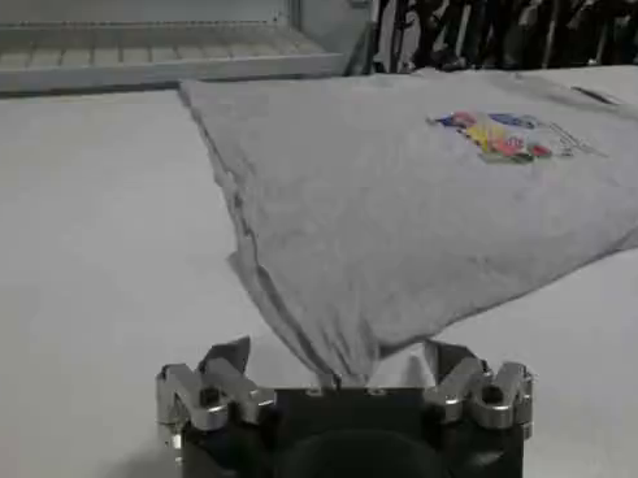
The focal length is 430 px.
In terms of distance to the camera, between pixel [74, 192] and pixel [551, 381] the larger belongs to pixel [74, 192].
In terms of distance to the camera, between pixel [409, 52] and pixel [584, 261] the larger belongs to pixel [409, 52].
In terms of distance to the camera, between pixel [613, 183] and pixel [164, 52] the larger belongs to pixel [164, 52].
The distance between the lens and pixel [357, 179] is 39 centimetres.
